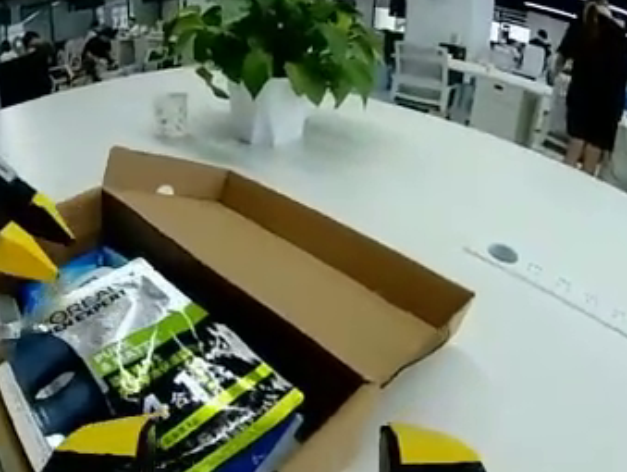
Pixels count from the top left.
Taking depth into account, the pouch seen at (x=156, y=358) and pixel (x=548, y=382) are 30.5 cm apart.
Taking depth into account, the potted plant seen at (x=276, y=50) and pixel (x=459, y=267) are 41.9 cm apart.
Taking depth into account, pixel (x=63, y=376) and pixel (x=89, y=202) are 19.0 cm apart.
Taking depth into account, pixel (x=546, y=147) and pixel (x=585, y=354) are 286.4 cm apart.
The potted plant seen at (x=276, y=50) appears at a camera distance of 56.6 cm.
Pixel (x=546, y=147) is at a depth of 258.1 cm.
